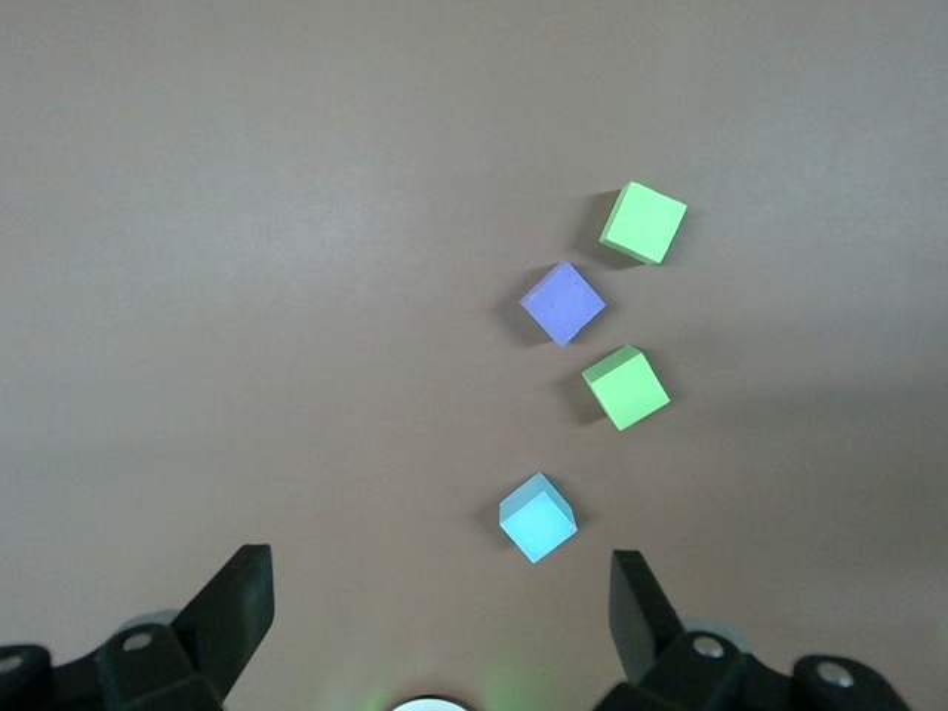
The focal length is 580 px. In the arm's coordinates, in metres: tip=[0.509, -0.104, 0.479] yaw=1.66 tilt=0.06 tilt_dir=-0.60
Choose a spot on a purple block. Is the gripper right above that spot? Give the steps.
Purple block: at (560, 302)
Spot straight below the gripper: (485, 360)
Offset right in the image ≈ 0.078 m
Offset up in the image ≈ 0.065 m
Image right, in the arm's axes = (cos(yaw), sin(yaw)) = (cos(1.66), sin(1.66)) = (-0.089, 0.996)
Image up, in the arm's axes = (-sin(yaw), cos(yaw)) = (-0.996, -0.089)
Move = offset right × image right + offset up × image up = 0.078 × (-0.089, 0.996) + 0.065 × (-0.996, -0.089) = (-0.072, 0.072) m
Goal = tip + move = (0.509, -0.104) + (-0.072, 0.072) = (0.437, -0.032) m
Distance to move = √((-0.072)² + 0.072²) = 0.102 m
Lined up (within 0.02 m)? 0.102 ≥ 0.02, so no
